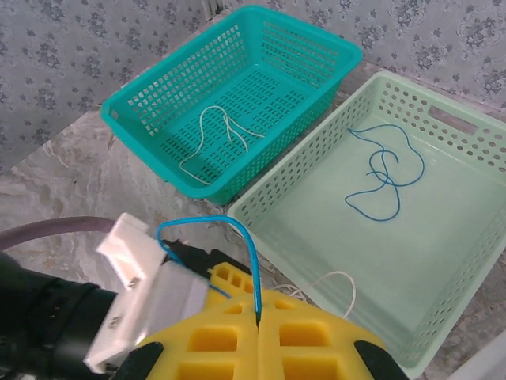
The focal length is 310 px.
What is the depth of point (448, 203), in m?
0.433
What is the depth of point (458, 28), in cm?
48.2
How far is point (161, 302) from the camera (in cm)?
13.2
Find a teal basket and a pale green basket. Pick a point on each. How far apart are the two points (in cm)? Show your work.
Teal basket: at (266, 66), depth ≈ 62.1 cm
Pale green basket: at (419, 265), depth ≈ 39.5 cm
Offset in the image plane ≈ 39.4 cm
Depth offset = 62.1 - 39.5 = 22.6 cm
Straight-line distance = √(offset in the image plane² + depth offset²) = √(39.4² + 22.6²) = 45.4 cm
